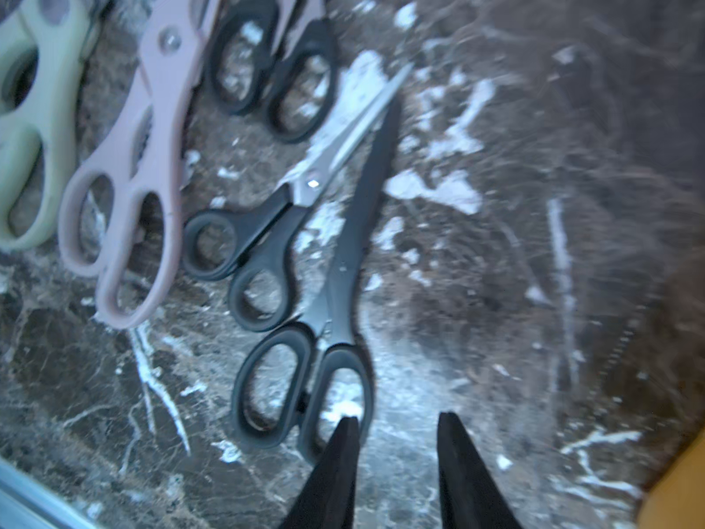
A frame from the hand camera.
> Estimate the camera's range to the long black scissors near <309, 41>.
1) 25.0 cm 2) 6.9 cm 3) 13.2 cm 4) 3.7 cm
3)
> how far left-right is the long black scissors near <309, 41> relative to the hand
1) right: 3.9 cm 2) left: 3.9 cm
2)
> Please tell me if, in the camera image, the end effector must shift up or down to be aimed at the long black scissors near <309, 41>.
1) up 2) down
1)
